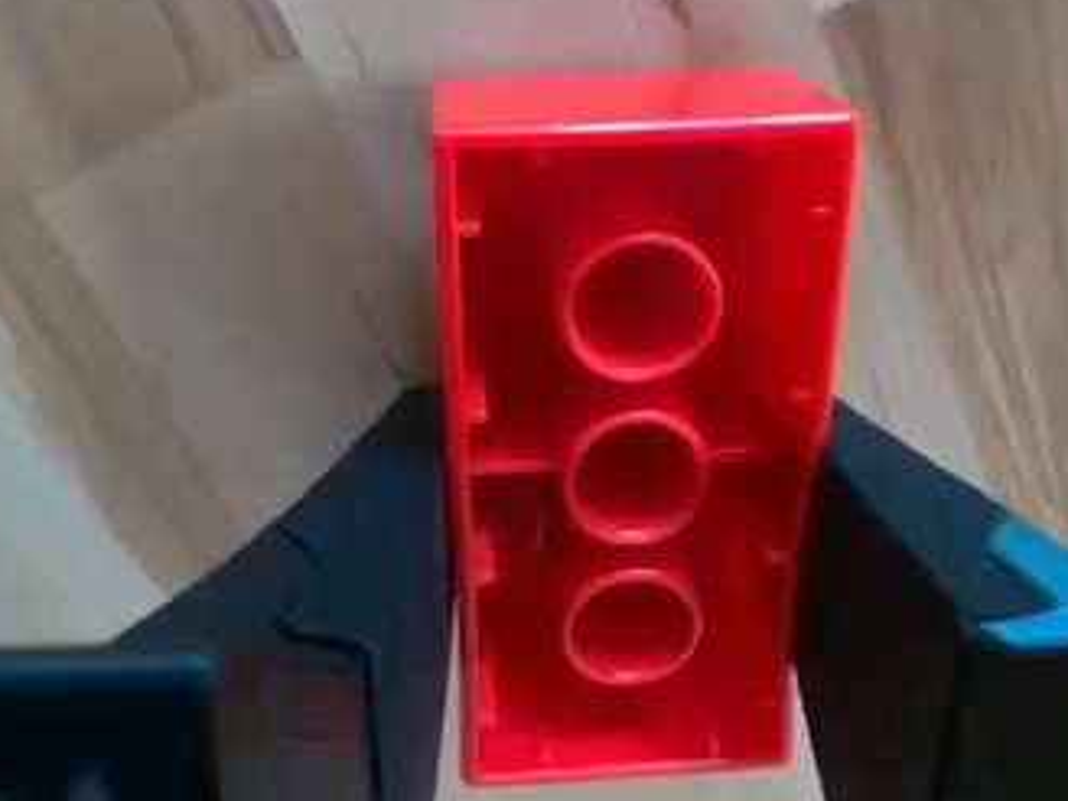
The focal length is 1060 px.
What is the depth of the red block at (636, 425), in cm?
8.8
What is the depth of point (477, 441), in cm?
9.0
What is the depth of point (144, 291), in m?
0.10
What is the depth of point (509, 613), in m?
0.10
